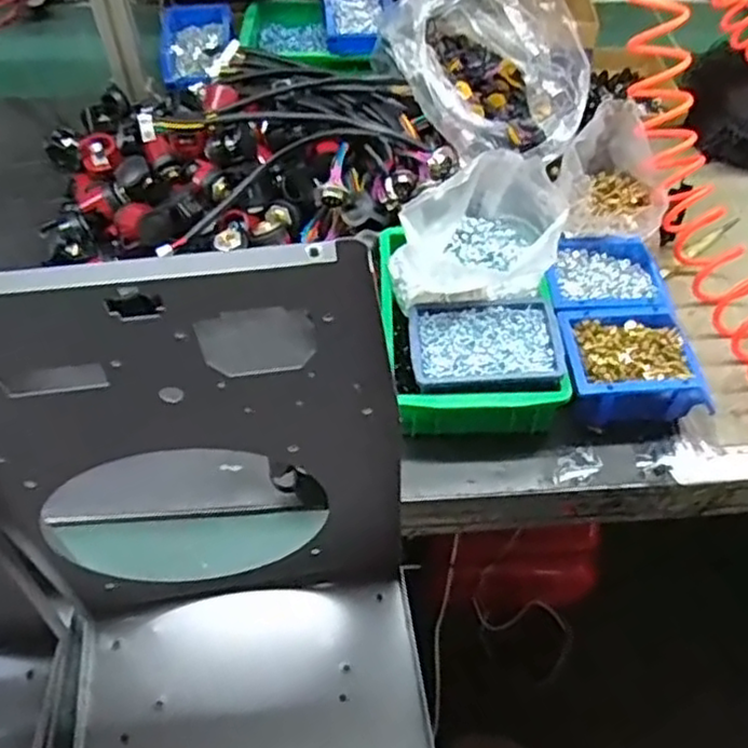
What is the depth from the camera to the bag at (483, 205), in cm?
76.8
